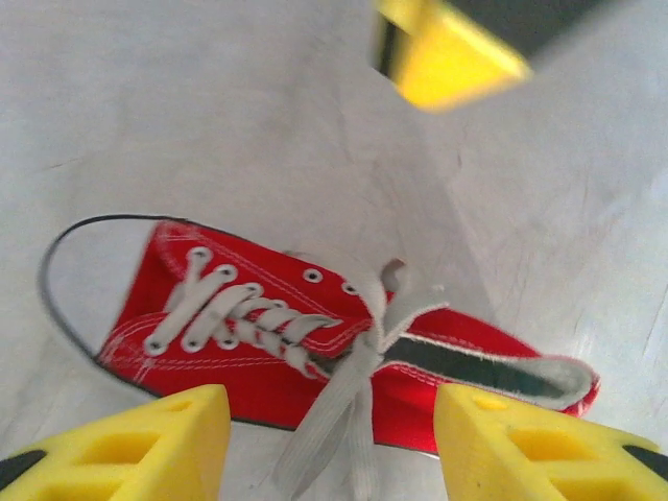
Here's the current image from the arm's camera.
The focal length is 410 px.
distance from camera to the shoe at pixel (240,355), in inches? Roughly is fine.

Somewhere near 7 in.

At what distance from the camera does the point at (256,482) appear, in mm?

Roughly 198 mm from the viewpoint.

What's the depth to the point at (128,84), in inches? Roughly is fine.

Depth: 11 in.

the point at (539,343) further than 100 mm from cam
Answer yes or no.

yes

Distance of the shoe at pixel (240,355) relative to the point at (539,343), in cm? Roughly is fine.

Straight line: 16 cm.

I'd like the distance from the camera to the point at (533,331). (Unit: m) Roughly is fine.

Looks like 0.23 m.

